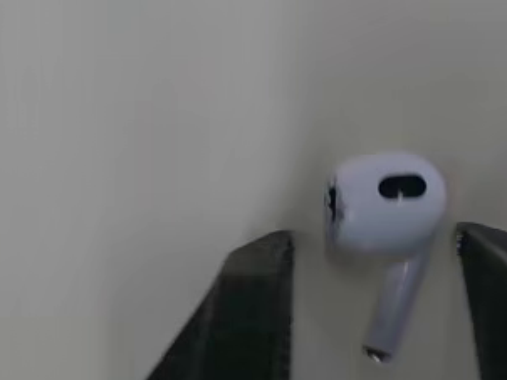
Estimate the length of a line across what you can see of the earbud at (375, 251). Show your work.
Real span ≈ 1.6 cm
Edges: (328, 235), (425, 268)
Span in pixels = √((425 − 328)² + (268 − 235)²) = 102 px
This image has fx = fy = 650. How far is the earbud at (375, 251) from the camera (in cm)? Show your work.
Distance = focal length × real span ÷ span in pixels = 650 × 1.6 ÷ 102 = 10.2 cm
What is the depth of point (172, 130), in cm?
9.6
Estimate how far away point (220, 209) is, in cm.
9.9
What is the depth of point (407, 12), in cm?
9.5
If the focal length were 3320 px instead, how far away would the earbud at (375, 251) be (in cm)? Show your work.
Distance = focal length × real span ÷ span in pixels = 3320 × 1.6 ÷ 102 = 52.1 cm
